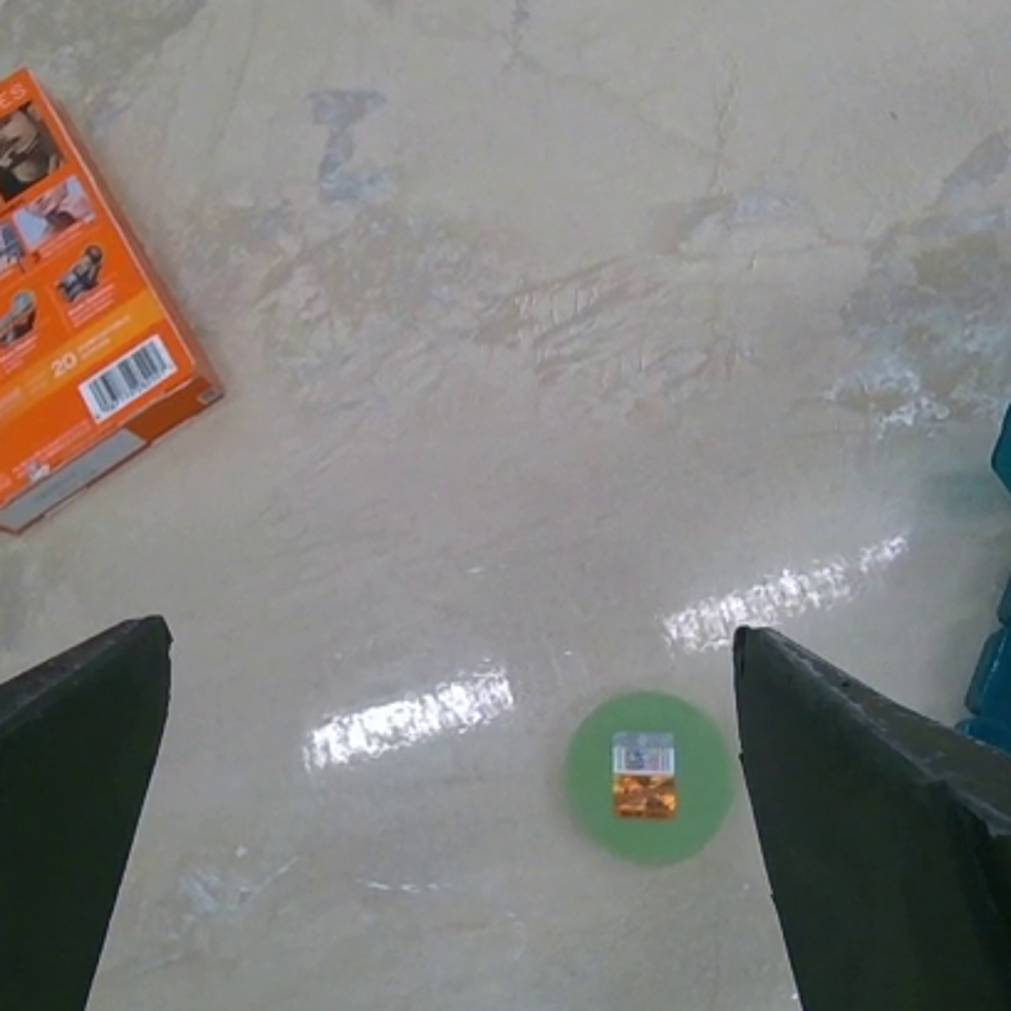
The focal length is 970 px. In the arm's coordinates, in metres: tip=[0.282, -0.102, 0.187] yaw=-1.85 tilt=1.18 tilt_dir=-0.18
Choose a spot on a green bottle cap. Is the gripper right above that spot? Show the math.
Green bottle cap: at (647, 774)
Spot straight below the gripper: (580, 727)
Offset right in the image ≈ 0.021 m
Offset up in the image ≈ -0.014 m
Image right, in the arm's axes = (cos(yaw), sin(yaw)) = (cos(-1.85), sin(-1.85)) = (-0.276, -0.961)
Image up, in the arm's axes = (-sin(yaw), cos(yaw)) = (0.961, -0.276)
Move = offset right · image right + offset up · image up = 0.021 · (-0.276, -0.961) + (-0.014) · (0.961, -0.276) = (-0.019, -0.016) m
Goal = tip + move = (0.282, -0.102) + (-0.019, -0.016) = (0.263, -0.118) m
Length of the move = √((-0.019)² + (-0.016)²) = 0.025 m
Lined up (within 0.02 m)? 0.025 ≥ 0.02, so no
